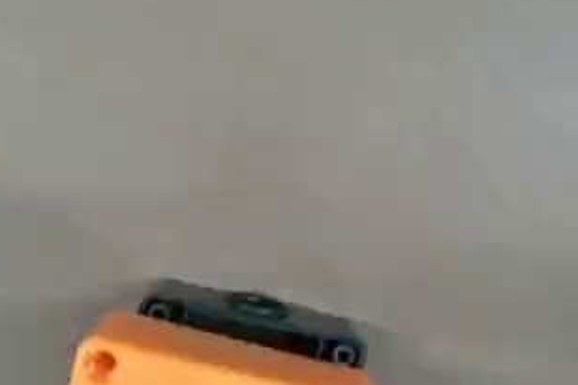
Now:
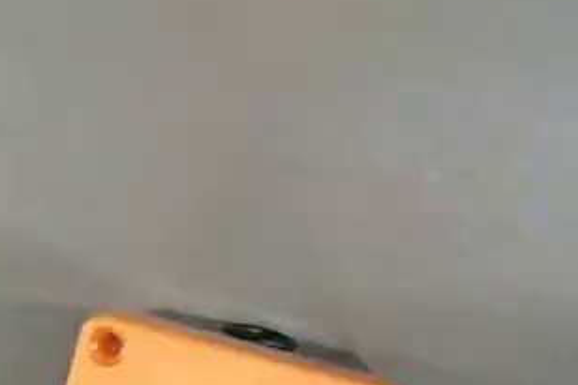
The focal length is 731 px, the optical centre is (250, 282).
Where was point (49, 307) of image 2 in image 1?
[59, 278]
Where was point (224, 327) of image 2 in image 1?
[225, 299]
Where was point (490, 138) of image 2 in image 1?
[475, 112]
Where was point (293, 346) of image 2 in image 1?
[288, 316]
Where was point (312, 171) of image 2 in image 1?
[304, 147]
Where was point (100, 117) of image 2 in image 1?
[102, 99]
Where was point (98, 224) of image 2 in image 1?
[103, 200]
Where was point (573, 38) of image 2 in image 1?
[556, 13]
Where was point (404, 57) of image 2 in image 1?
[391, 35]
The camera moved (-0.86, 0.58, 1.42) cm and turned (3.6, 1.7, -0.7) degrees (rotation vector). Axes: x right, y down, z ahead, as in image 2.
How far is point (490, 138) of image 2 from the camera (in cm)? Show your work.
Same point in image 1: (475, 112)
Lens distortion: small
Without the rotation = (475, 112) rotated by (-3.6, -1.7, 0.7) degrees = (451, 164)
Parallax in x = 451 - 490 = -39 px
Pixels from centre = 451 - 250 = 201 px
Depth = (focal length × move right - pixels from centre × move ahead) / parallax = (731 × (-0.86) - 201 × 1.42) / (-39) = (-628.66 - 285.42) / (-39) = -914.08 / (-39) = 23.4 cm
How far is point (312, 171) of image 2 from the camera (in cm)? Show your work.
Same point in image 1: (304, 147)
Lens distortion: small
Without the rotation = (304, 147) rotated by (-3.6, -1.7, 0.7) degrees = (283, 195)
Parallax in x = 283 - 312 = -29 px
Pixels from centre = 283 - 250 = 33 px
Depth = (focal length × move right - pixels from centre × move ahead) / parallax = (731 × (-0.86) - 33 × 1.42) / (-29) = (-628.66 - 46.86) / (-29) = -675.52 / (-29) = 23.3 cm
